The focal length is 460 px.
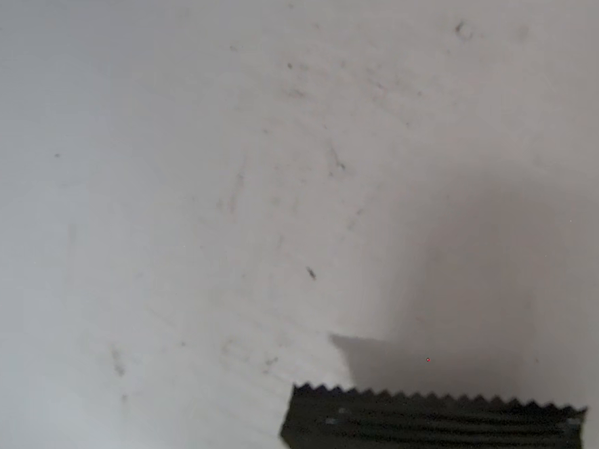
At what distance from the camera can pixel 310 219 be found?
0.311 ft

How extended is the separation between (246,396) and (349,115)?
0.060m

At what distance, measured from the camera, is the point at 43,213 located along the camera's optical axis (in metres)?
0.115

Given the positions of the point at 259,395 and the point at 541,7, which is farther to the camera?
the point at 259,395

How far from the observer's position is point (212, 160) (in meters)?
0.101

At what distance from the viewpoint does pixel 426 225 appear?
0.282ft

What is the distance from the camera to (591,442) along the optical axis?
0.254 ft

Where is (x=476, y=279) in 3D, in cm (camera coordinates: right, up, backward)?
(3.4, -1.0, -8.3)

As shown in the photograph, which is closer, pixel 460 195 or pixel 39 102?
pixel 460 195

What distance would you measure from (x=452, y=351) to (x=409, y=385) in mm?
12

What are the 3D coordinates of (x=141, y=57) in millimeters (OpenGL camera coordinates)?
(-29, 30, -104)

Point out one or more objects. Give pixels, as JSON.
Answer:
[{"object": "black cookie packet", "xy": [434, 447]}]

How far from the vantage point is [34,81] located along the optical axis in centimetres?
11.3

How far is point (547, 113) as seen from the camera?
75 mm

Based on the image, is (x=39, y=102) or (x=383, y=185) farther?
(x=39, y=102)

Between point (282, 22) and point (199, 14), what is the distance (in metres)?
0.016

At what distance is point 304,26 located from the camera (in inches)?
3.59

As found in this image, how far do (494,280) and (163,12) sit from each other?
0.080 meters
